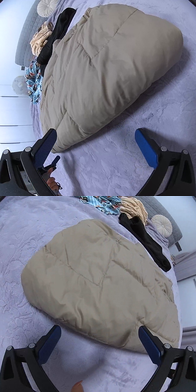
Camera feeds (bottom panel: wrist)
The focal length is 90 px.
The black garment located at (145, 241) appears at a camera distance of 17.1 inches.
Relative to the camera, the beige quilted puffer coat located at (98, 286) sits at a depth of 5.2 inches.
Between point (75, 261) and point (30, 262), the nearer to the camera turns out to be point (30, 262).
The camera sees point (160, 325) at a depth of 6.2 inches.
